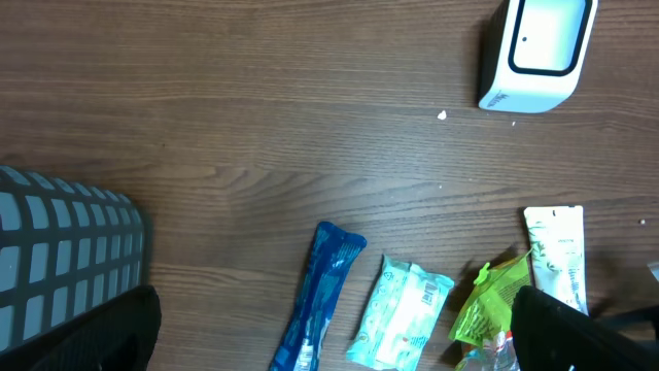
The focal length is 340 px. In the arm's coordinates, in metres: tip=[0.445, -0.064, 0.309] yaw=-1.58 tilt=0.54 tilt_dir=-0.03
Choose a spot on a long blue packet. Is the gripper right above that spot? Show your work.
Long blue packet: pixel (340, 245)
Going straight down, the gripper lands at: (326, 238)
Offset right in the picture ≈ 0.015 m
Offset up in the picture ≈ -0.008 m
Picture right, in the arm's axes = (cos(yaw), sin(yaw)) = (cos(-1.58), sin(-1.58)) = (-0.009, -1.000)
Picture up, in the arm's axes = (-sin(yaw), cos(yaw)) = (1.000, -0.009)
Move = offset right · picture right + offset up · picture up = 0.015 · (-0.009, -1.000) + (-0.008) · (1.000, -0.009) = (-0.008, -0.015) m
New position = tip + move = (0.445, -0.064) + (-0.008, -0.015) = (0.437, -0.079) m
Length of the move = √((-0.008)² + (-0.015)²) = 0.017 m
Lined up (within 0.02 m)? 0.017 < 0.02, so yes
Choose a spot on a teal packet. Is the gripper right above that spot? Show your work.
Teal packet: pixel (410, 292)
Going straight down, the gripper lands at: (326, 238)
Offset right in the picture ≈ 0.095 m
Offset up in the picture ≈ -0.059 m
Picture right, in the arm's axes = (cos(yaw), sin(yaw)) = (cos(-1.58), sin(-1.58)) = (-0.009, -1.000)
Picture up, in the arm's axes = (-sin(yaw), cos(yaw)) = (1.000, -0.009)
Move = offset right · picture right + offset up · picture up = 0.095 · (-0.009, -1.000) + (-0.059) · (1.000, -0.009) = (-0.060, -0.094) m
New position = tip + move = (0.445, -0.064) + (-0.060, -0.094) = (0.385, -0.158) m
Length of the move = √((-0.060)² + (-0.094)²) = 0.112 m
Lined up (within 0.02 m)? 0.112 ≥ 0.02, so no
